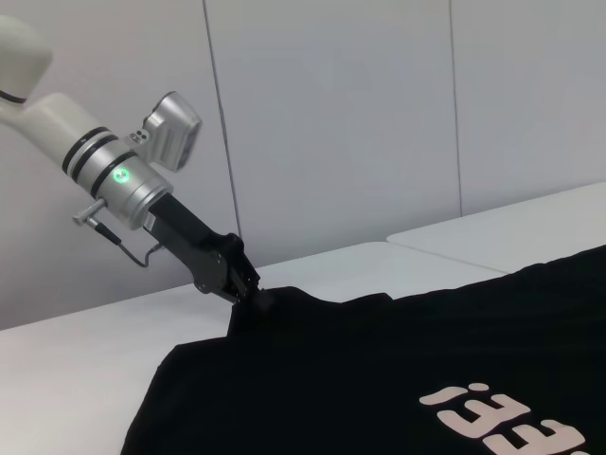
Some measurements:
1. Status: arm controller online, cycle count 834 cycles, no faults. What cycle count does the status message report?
The reported cycle count is 834 cycles.
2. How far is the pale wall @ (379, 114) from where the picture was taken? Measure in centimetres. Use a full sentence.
From the lens, the pale wall @ (379, 114) is about 90.9 cm away.
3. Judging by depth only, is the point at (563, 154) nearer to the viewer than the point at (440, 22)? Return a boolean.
False
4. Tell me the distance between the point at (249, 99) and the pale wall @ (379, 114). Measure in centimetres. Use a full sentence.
The vector from the point at (249, 99) to the pale wall @ (379, 114) has a length of 21.3 cm.
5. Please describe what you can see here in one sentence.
A white and silver robot arm with a black gripper is holding the edge of a black cloth with pale printed markings, which is spread over a white table in front of a pale panelled wall.
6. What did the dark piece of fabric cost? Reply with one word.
Unknown
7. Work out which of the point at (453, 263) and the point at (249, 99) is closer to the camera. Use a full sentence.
Out of the point at (453, 263) and the point at (249, 99), closest to the camera is the point at (453, 263).
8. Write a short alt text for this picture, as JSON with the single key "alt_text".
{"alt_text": "Robot arm gripping the edge of a black printed cloth on a white table"}
